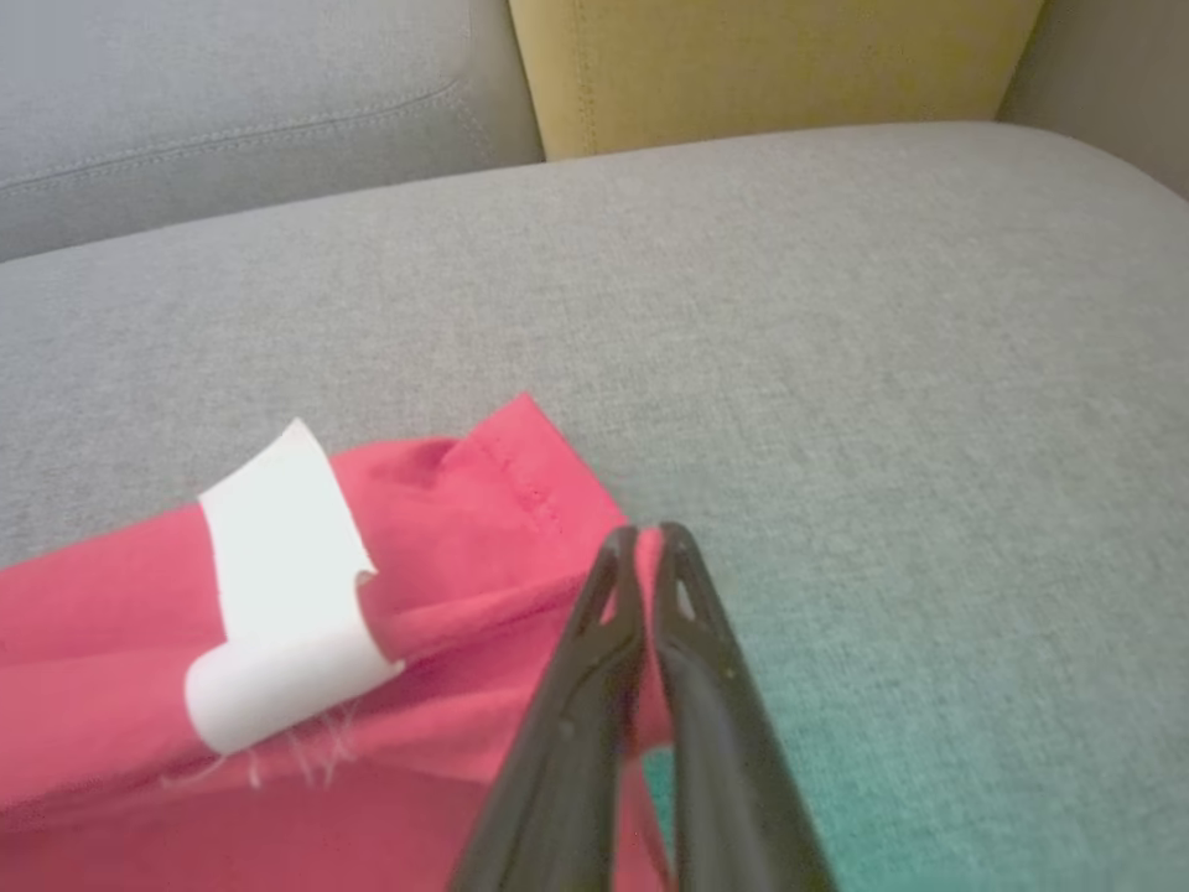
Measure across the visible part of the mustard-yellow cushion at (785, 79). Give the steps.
Actual size ~ 30.3 cm
Edges: (528, 79), (1008, 79)
Size in the image = 1008 - 528 = 480 px
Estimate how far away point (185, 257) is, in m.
0.235
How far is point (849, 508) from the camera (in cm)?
15.9
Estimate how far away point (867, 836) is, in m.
0.120
